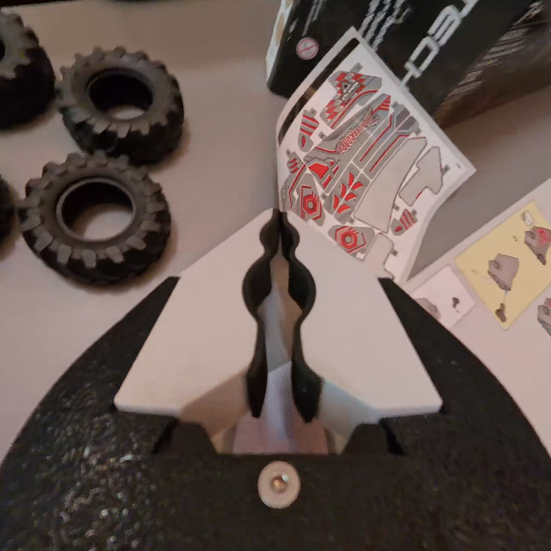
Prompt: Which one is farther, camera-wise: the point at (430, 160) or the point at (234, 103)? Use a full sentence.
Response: Of the point at (430, 160) and the point at (234, 103), the one with the larger depth is the point at (234, 103).

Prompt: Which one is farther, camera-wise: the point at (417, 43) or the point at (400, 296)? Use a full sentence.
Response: Of the point at (417, 43) and the point at (400, 296), the one with the larger depth is the point at (417, 43).

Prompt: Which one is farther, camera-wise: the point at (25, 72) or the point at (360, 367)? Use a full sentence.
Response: Of the point at (25, 72) and the point at (360, 367), the one with the larger depth is the point at (25, 72).

